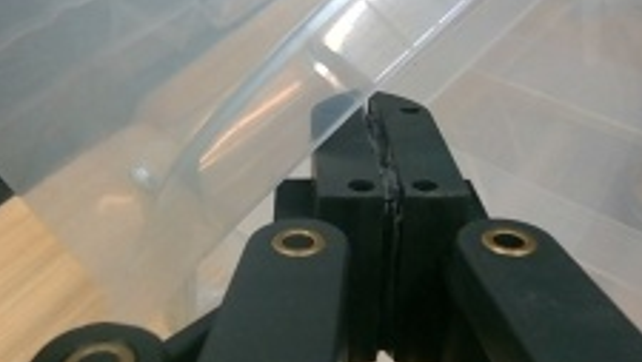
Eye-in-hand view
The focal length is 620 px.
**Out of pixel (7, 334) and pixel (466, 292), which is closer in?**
Pixel (466, 292).

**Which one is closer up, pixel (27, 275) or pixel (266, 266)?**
Pixel (266, 266).

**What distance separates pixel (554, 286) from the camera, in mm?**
~69 mm.

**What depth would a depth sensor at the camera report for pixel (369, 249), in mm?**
~88 mm.

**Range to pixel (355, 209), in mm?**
~87 mm.

